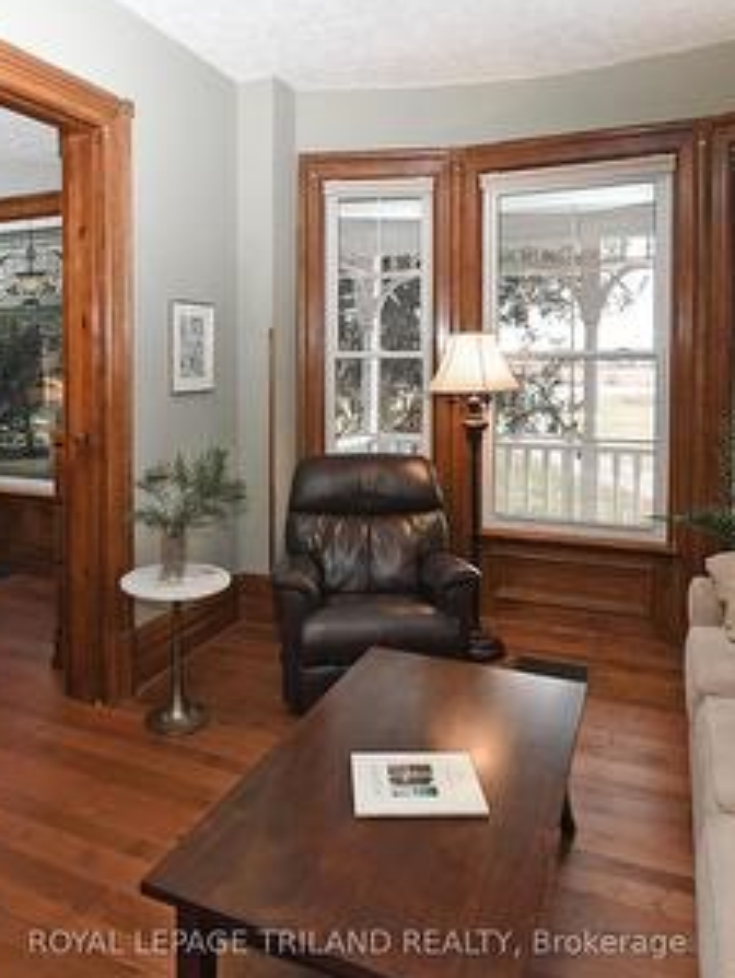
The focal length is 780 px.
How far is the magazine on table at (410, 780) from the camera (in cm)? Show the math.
Endpoints: (350, 784), (482, 784)
Actual span: about 28.5 cm
Span in the image = 482 - 350 = 132 px
Depth = focal length * actual span / span in the image = 780 * 28.5 / 132 = 168.4 cm
